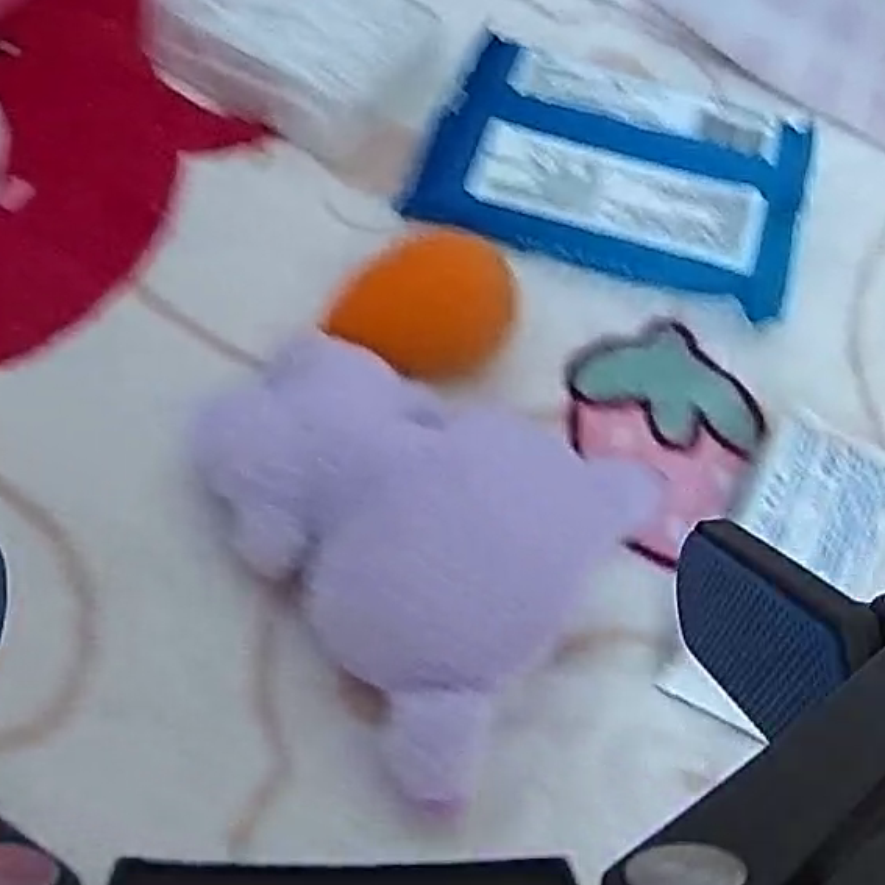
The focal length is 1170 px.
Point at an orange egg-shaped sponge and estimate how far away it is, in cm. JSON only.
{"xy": [426, 303], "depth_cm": 30.4}
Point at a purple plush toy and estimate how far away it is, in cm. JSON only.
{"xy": [415, 526], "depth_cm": 26.3}
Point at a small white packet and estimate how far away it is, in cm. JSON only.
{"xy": [829, 495], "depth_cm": 27.7}
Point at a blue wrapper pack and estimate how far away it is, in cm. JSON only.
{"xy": [611, 175], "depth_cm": 35.0}
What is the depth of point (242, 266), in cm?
33.7
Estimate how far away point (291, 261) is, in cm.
34.0
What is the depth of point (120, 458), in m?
0.29
